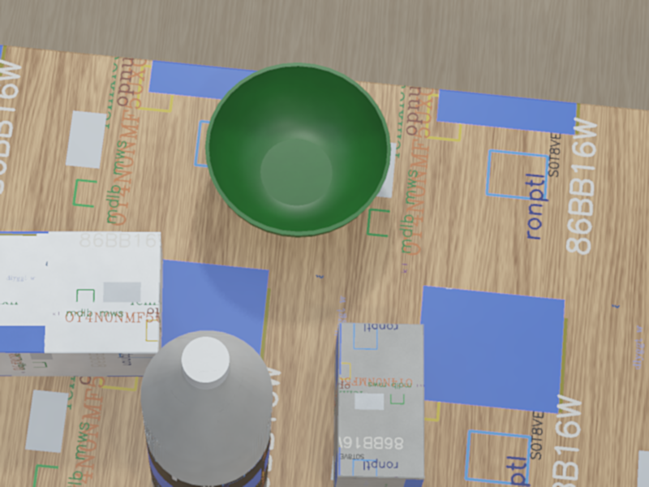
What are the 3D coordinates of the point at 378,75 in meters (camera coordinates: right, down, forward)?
(0.062, -0.194, 2.601)

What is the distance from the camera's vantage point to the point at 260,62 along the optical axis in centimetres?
260.0

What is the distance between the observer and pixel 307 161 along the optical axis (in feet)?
5.931

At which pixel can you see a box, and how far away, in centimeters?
(379, 405), 166.7 centimeters

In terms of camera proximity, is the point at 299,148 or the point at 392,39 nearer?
the point at 299,148

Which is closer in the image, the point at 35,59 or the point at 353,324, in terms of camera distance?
the point at 353,324

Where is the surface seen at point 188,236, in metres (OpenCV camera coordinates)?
(-0.107, -0.005, 1.787)

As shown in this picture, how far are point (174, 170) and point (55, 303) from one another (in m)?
0.170

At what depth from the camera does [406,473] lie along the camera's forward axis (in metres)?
1.650

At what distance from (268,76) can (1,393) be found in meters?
0.324

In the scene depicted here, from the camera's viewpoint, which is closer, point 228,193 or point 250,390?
point 250,390

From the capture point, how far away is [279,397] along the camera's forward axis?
5.726 feet

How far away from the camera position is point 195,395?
4.757 feet

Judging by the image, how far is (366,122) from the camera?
70.47 inches

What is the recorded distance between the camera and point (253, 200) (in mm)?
1789

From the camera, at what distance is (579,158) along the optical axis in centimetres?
182.2

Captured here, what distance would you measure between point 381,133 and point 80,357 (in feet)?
0.967

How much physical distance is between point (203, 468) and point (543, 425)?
34.0 centimetres
